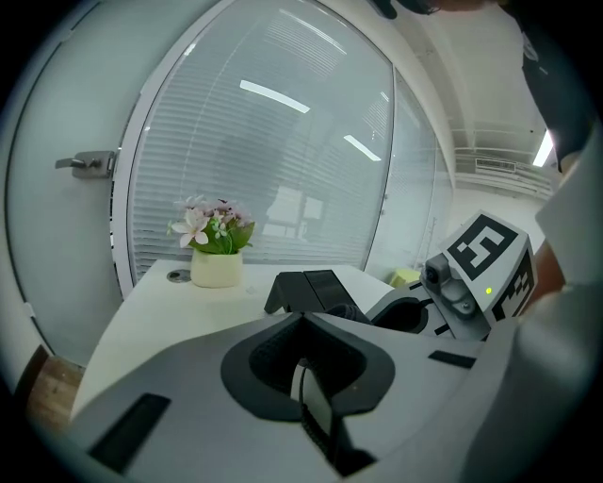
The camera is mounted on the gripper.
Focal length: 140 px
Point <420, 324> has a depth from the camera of 10.2 cm.
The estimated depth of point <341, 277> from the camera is 54.3 cm.
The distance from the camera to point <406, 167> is 83.8 cm.
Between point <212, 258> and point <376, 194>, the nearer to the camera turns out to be point <212, 258>.
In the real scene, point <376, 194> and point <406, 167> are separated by 47.1 cm, point to point.
